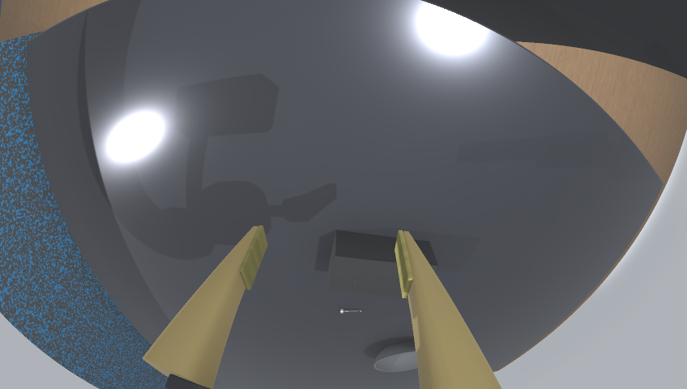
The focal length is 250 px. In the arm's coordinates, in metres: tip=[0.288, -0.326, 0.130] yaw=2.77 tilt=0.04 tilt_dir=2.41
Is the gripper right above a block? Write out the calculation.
Block: at (368, 263)
Where the gripper would land: (334, 169)
Gap right in the image ≈ 0.026 m
Gap up in the image ≈ -0.067 m
Image right, in the arm's axes = (cos(yaw), sin(yaw)) = (cos(2.77), sin(2.77)) = (-0.932, 0.363)
Image up, in the arm's axes = (-sin(yaw), cos(yaw)) = (-0.363, -0.932)
Move = gap right · image right + gap up · image up = 0.026 · (-0.932, 0.363) + (-0.067) · (-0.363, -0.932) = (0.000, 0.072) m
Target = tip + move = (0.288, -0.326) + (0.000, 0.072) = (0.288, -0.254) m
Length of the move = √(0.000² + 0.072²) = 0.072 m
Lined up (within 0.02 m)? 0.072 ≥ 0.02, so no
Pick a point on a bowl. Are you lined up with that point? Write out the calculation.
Bowl: at (397, 361)
Where the gripper would land: (334, 169)
Gap right in the image ≈ 0.104 m
Gap up in the image ≈ -0.366 m
Image right, in the arm's axes = (cos(yaw), sin(yaw)) = (cos(2.77), sin(2.77)) = (-0.932, 0.363)
Image up, in the arm's axes = (-sin(yaw), cos(yaw)) = (-0.363, -0.932)
Move = gap right · image right + gap up · image up = 0.104 · (-0.932, 0.363) + (-0.366) · (-0.363, -0.932) = (0.036, 0.379) m
Target = tip + move = (0.288, -0.326) + (0.036, 0.379) = (0.324, 0.053) m
Length of the move = √(0.036² + 0.379²) = 0.381 m
Lined up (within 0.02 m)? 0.381 ≥ 0.02, so no
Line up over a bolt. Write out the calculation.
Bolt: at (343, 310)
Where the gripper would land: (334, 169)
Gap right in the image ≈ 0.007 m
Gap up in the image ≈ -0.187 m
Image right, in the arm's axes = (cos(yaw), sin(yaw)) = (cos(2.77), sin(2.77)) = (-0.932, 0.363)
Image up, in the arm's axes = (-sin(yaw), cos(yaw)) = (-0.363, -0.932)
Move = gap right · image right + gap up · image up = 0.007 · (-0.932, 0.363) + (-0.187) · (-0.363, -0.932) = (0.061, 0.177) m
Target = tip + move = (0.288, -0.326) + (0.061, 0.177) = (0.349, -0.149) m
Length of the move = √(0.061² + 0.177²) = 0.187 m
Already lined up (within 0.02 m)? 0.187 ≥ 0.02, so no
